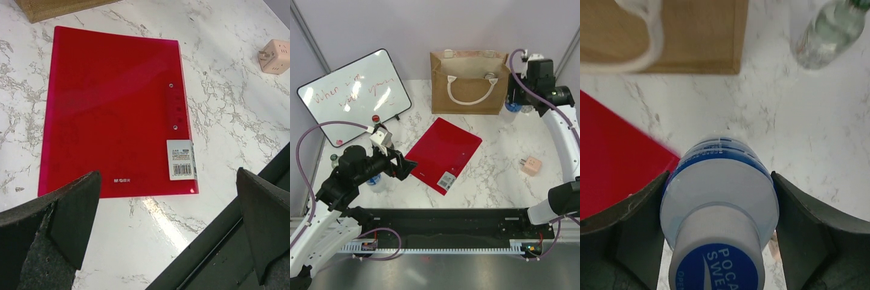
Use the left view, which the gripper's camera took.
<question>Quick check: the red folder at column 115, row 108 wider than 20 cm? True or false?</question>
<answer>true</answer>
<question>Tell me the distance from the viewpoint to the red folder at column 115, row 108. Report lengths in cm. Roughly is fine.</question>
<answer>41 cm</answer>
